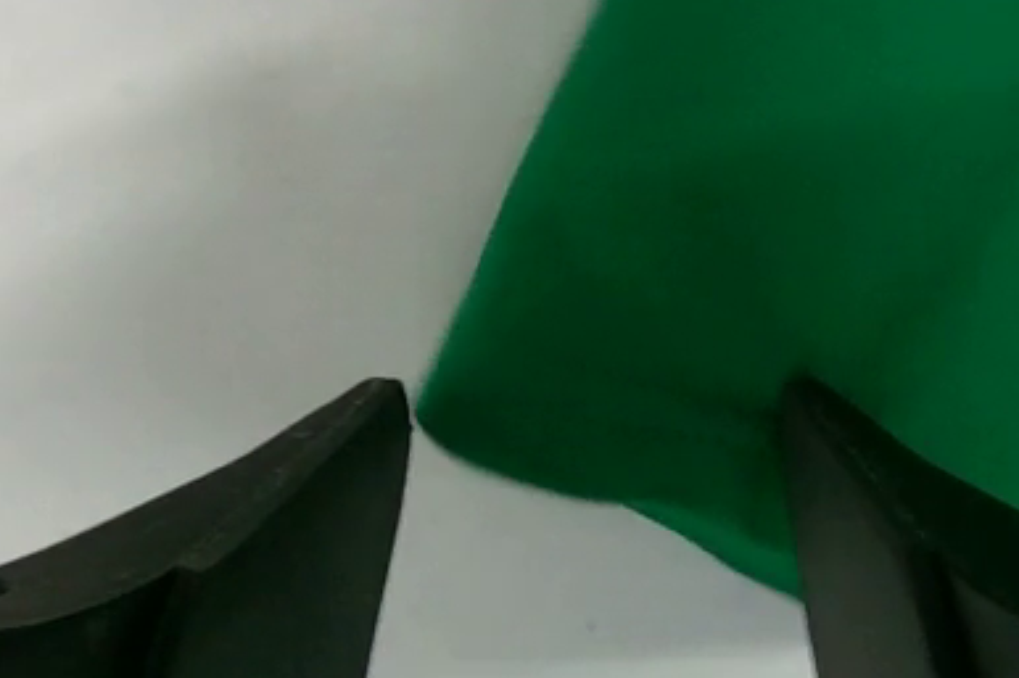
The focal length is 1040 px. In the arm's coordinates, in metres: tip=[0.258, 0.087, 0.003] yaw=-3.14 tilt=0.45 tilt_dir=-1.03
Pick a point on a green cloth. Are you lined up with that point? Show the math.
Green cloth: pixel (1012, 98)
Where the gripper would land: (605, 383)
Offset right in the picture ≈ 0.050 m
Offset up in the picture ≈ 0.047 m
Picture right, in the arm's axes = (cos(yaw), sin(yaw)) = (cos(-3.14), sin(-3.14)) = (-1.000, -0.002)
Picture up, in the arm's axes = (-sin(yaw), cos(yaw)) = (0.002, -1.000)
Move = offset right · picture right + offset up · picture up = 0.050 · (-1.000, -0.002) + 0.047 · (0.002, -1.000) = (-0.050, -0.047) m
Goal = tip + move = (0.258, 0.087) + (-0.050, -0.047) = (0.208, 0.040) m
Distance to move = √((-0.050)² + (-0.047)²) = 0.069 m
Lined up (within 0.02 m)? 0.069 ≥ 0.02, so no
